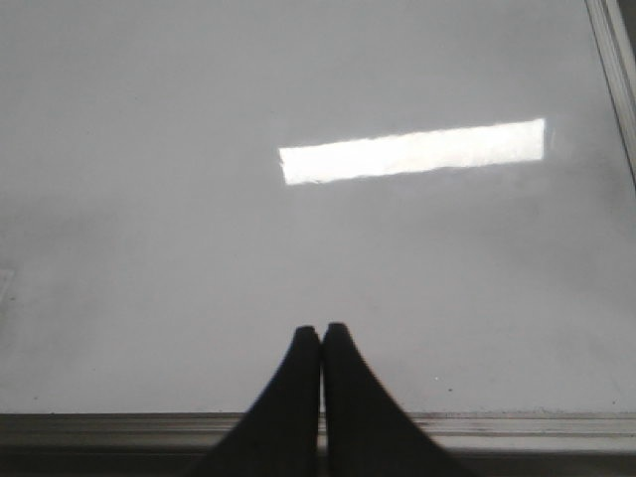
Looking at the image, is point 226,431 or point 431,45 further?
point 431,45

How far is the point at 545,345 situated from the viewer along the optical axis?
0.262m

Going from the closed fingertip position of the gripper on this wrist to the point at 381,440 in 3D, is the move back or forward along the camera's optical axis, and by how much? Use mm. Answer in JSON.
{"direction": "back", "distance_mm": 48}

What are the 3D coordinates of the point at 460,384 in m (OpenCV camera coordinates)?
(0.074, 0.083, 0.261)

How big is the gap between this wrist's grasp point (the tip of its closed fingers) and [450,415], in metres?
0.168

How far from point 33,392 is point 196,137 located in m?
0.187

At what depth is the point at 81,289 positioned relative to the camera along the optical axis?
31.1 cm

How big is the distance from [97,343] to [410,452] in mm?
277

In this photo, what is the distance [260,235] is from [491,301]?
0.143 m

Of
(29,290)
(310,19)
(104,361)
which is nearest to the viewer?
(104,361)

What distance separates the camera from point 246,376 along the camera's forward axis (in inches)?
10.93

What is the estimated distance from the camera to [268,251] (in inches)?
11.91

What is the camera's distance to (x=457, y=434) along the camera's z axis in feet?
0.824

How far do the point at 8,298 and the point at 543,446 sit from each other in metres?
0.325

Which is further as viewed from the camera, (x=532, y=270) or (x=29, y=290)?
(x=29, y=290)

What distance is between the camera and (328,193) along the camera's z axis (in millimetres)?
311

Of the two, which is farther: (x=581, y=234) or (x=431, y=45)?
(x=431, y=45)

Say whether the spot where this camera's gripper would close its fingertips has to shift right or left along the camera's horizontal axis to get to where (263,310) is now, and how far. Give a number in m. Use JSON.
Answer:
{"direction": "left", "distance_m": 0.035}

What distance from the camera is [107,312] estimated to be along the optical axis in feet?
0.994

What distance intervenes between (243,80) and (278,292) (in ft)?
0.517

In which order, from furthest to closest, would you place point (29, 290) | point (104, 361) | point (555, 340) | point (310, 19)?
point (310, 19) > point (29, 290) > point (104, 361) > point (555, 340)

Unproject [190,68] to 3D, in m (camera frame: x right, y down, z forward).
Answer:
(-0.097, -0.118, 0.360)

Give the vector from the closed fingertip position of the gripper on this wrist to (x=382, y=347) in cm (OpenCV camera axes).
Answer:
(3.3, 3.5, 15.6)

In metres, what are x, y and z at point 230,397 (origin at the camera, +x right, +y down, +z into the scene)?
(-0.052, 0.095, 0.275)

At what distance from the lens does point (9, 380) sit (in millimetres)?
296

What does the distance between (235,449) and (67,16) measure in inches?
16.86

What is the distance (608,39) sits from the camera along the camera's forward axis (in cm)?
31.7
